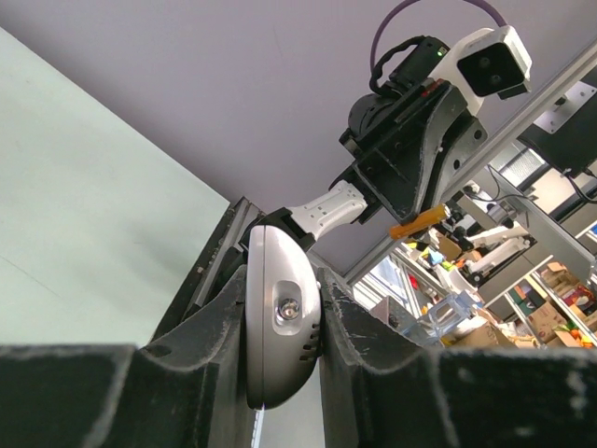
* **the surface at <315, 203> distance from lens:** 613 mm
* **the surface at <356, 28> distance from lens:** 706 mm
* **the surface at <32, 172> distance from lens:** 494 mm
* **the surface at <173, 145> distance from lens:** 808 mm
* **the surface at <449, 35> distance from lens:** 719 mm
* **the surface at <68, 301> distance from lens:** 400 mm
